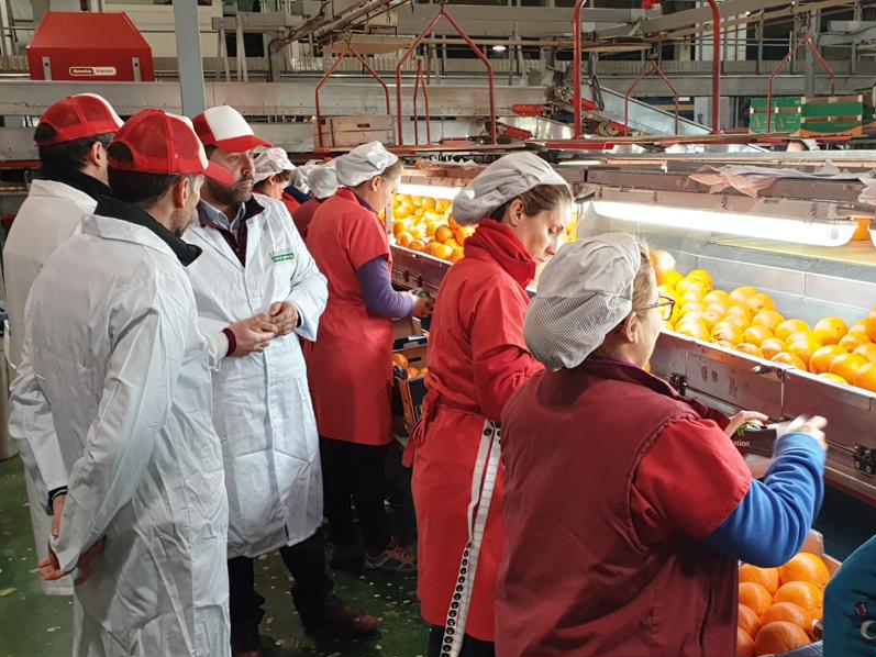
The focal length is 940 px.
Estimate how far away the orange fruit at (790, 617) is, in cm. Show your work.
Edges: (760, 617), (814, 624)
True size ≈ 13.5 cm
Size in the image = sqrt((814 - 760)^2 + (624 - 617)^2) = 54 px
Distance = focal length * true size / size in the image = 940 * 13.5 / 54 = 235.0 cm
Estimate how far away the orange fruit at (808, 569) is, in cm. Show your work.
Edges: (779, 569), (831, 574)
True size ≈ 14.4 cm
Size in the image = sqrt((831 - 779)^2 + (574 - 569)^2) = 52 px
Distance = focal length * true size / size in the image = 940 * 14.4 / 52 = 260.3 cm
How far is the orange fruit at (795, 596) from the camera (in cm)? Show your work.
Edges: (773, 594), (820, 611)
True size ≈ 13.2 cm
Size in the image = sqrt((820 - 773)^2 + (611 - 594)^2) = 50 px
Distance = focal length * true size / size in the image = 940 * 13.2 / 50 = 248.2 cm
